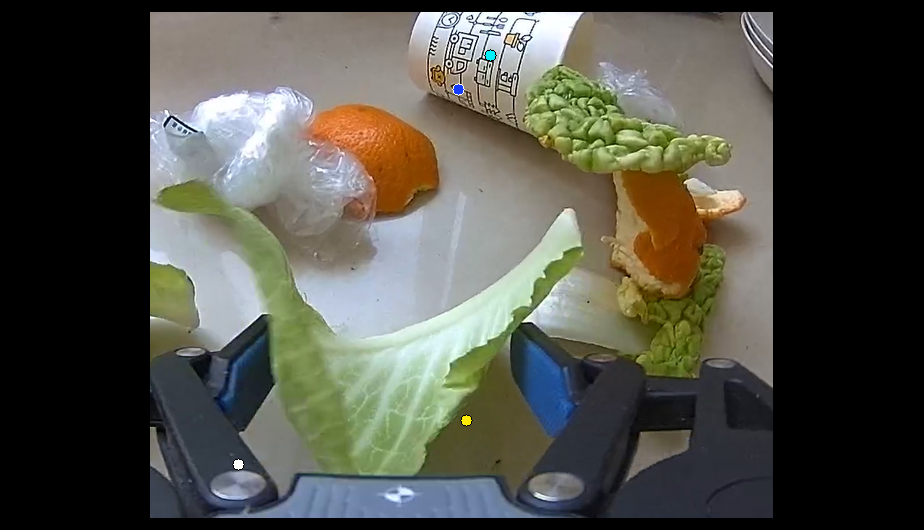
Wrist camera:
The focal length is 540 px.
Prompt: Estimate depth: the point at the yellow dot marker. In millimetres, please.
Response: 184

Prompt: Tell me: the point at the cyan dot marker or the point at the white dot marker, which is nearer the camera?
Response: point at the white dot marker

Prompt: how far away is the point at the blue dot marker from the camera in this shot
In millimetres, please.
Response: 258

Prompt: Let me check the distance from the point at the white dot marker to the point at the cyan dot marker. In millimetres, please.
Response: 219

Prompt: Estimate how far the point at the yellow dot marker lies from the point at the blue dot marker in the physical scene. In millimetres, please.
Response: 159

